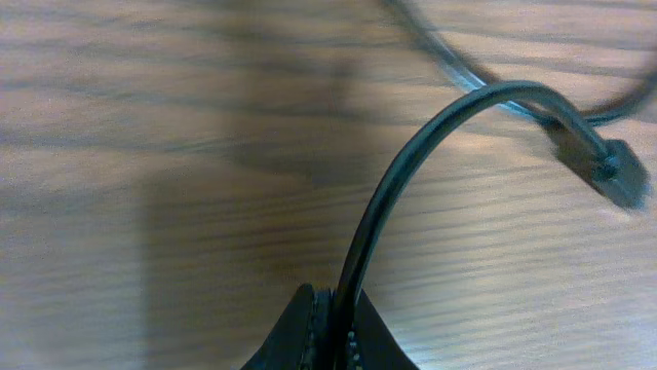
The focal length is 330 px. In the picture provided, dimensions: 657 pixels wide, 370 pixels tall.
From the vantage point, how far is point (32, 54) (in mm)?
98

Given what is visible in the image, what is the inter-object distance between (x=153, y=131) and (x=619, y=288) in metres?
0.175

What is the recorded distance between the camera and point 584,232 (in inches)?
4.91

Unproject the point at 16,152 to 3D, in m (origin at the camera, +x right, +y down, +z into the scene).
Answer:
(-0.091, -0.010, 0.095)

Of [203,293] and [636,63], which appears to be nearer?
[203,293]

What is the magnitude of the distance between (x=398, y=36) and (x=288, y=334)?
0.102 meters

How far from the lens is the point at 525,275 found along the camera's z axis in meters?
0.119

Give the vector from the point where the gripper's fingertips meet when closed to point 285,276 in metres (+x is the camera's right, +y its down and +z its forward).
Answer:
(-0.013, -0.005, 0.010)

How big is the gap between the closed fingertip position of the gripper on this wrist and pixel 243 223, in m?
0.036

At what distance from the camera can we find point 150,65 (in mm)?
103

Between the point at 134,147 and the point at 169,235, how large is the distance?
2.9 cm

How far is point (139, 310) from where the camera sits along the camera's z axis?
9.8cm

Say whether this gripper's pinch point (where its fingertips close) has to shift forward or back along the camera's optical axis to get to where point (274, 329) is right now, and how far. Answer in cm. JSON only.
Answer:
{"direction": "back", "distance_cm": 2.7}

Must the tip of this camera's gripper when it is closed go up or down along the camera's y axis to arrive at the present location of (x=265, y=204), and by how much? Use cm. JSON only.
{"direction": "up", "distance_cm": 2.8}

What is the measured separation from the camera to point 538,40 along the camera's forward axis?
0.127m

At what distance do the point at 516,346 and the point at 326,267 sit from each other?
75mm

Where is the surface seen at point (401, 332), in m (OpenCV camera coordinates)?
(0.023, 0.049, 0.111)

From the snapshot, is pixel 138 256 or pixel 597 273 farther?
pixel 597 273

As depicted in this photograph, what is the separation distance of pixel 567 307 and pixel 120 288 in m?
0.152

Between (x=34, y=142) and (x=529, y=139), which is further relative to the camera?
(x=529, y=139)

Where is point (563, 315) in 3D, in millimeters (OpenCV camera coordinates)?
(85, 47, 121)

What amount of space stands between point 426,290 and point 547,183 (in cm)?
6.1

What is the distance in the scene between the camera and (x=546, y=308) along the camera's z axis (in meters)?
0.120

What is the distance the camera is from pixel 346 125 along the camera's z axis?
0.367 ft

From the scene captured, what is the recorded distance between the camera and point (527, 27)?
12.6cm
